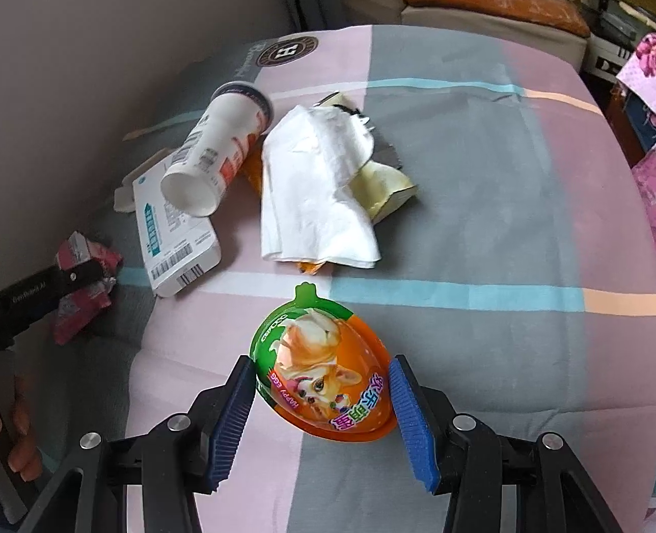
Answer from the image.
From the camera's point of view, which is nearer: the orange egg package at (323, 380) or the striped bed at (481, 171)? The orange egg package.
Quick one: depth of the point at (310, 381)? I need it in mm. 105 mm.
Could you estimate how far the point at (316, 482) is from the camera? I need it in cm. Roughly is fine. 14 cm.
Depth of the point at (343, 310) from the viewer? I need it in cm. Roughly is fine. 13 cm.
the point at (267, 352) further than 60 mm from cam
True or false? True.
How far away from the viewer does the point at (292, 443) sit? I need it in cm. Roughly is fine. 15 cm.
